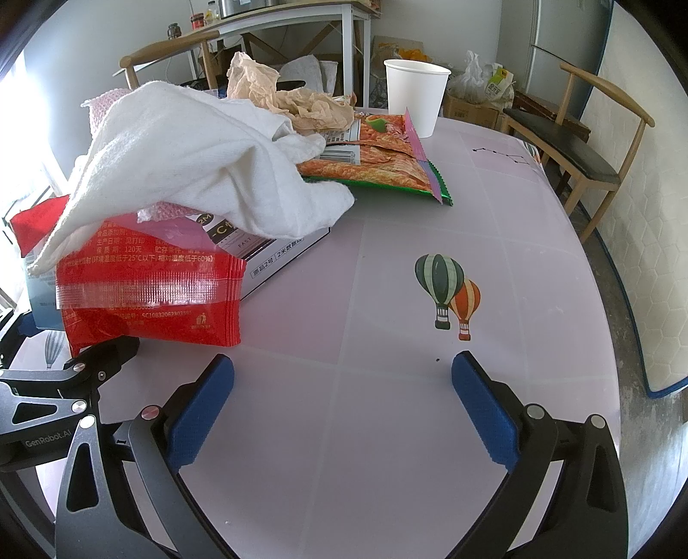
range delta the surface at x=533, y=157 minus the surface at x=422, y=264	13.9 cm
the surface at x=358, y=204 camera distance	18.0 cm
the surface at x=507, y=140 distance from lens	27.5 cm
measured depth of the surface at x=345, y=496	8.0 cm
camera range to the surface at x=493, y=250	15.6 cm
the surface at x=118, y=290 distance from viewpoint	8.1 cm
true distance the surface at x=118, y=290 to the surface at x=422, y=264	15.7 cm
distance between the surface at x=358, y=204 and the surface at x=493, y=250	10.0 cm
